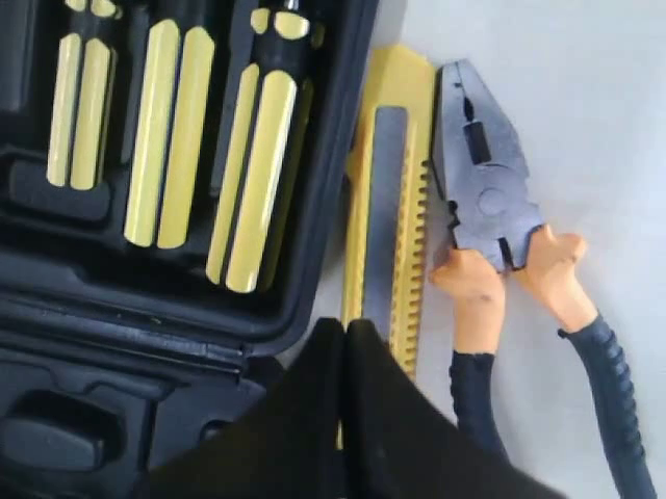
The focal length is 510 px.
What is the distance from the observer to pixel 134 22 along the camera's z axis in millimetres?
144

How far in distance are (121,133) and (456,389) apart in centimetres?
12.6

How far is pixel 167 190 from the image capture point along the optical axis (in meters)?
0.142

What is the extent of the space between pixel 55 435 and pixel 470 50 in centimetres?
17.4

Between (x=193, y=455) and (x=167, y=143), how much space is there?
0.321 ft

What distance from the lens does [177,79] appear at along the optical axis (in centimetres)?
13.9

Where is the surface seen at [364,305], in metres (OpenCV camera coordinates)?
(0.010, 0.024, 0.159)

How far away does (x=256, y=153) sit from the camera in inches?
5.37

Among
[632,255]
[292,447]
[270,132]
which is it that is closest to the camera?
[292,447]

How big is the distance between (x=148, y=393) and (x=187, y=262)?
39mm

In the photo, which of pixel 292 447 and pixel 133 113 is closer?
pixel 292 447

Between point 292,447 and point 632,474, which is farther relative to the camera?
point 632,474

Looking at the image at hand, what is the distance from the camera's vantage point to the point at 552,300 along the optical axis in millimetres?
149

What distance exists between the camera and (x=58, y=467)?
0.165m

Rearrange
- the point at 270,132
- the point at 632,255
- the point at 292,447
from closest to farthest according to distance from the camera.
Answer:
the point at 292,447 → the point at 270,132 → the point at 632,255

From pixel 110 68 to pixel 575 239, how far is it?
0.139 meters

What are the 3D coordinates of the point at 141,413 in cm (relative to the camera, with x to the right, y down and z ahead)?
(-6.4, 6.1, 17.2)

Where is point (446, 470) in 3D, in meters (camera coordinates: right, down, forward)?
(0.013, 0.028, 0.061)

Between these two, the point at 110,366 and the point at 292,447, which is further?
the point at 110,366

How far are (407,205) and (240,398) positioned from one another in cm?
8.4

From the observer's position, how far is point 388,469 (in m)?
0.060

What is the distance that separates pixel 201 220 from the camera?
0.517 ft

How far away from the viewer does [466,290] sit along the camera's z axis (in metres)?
0.149
